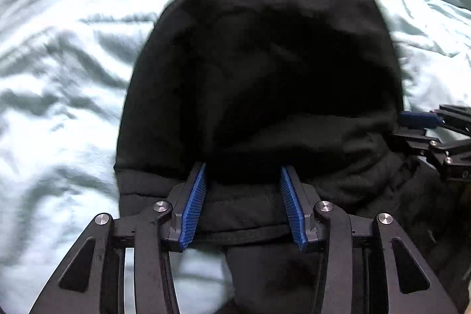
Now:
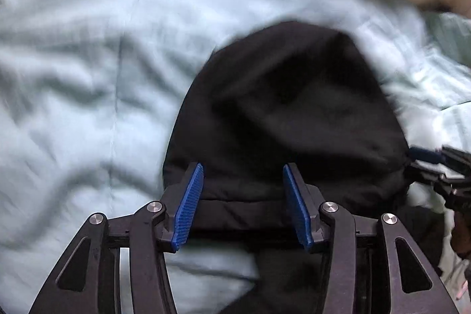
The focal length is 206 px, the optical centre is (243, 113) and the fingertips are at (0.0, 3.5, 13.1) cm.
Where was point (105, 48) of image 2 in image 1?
[48, 54]
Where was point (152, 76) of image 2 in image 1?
[93, 71]
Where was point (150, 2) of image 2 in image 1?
out of view
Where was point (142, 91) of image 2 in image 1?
[85, 89]
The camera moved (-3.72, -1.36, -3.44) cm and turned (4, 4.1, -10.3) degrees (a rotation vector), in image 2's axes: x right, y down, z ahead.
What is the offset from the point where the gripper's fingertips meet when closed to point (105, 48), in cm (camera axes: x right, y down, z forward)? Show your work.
Match in image 1: (48, 54)
Lens distortion: too large to triangulate
Estimated depth ~ 12.9 cm
Right of the camera ~ -10.9 cm
Down from the camera ~ -5.0 cm
Offset = (right, down, depth) - fingertips = (-10.9, -5.0, 12.9) - (0.0, 3.5, 13.1) = (-10.9, -8.5, -0.2) cm
Between the fingers? no
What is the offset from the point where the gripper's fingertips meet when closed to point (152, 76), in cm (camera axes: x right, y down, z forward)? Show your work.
Match in image 1: (93, 71)
Lens distortion: too large to triangulate
Estimated depth ~ 14.0 cm
Right of the camera ~ -6.7 cm
Down from the camera ~ -2.7 cm
Offset = (right, down, depth) - fingertips = (-6.7, -2.7, 14.0) - (0.0, 3.5, 13.1) = (-6.7, -6.2, 0.9) cm
Between the fingers? no
